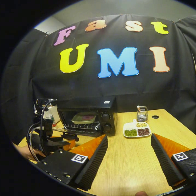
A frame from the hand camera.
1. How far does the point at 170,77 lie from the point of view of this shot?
I'd say 0.519 m.
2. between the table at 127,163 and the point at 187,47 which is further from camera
I'd go with the point at 187,47.
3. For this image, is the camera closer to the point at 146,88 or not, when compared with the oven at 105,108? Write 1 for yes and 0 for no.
0
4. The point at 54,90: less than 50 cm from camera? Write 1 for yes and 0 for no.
0
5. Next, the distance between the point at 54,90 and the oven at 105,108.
0.712 m
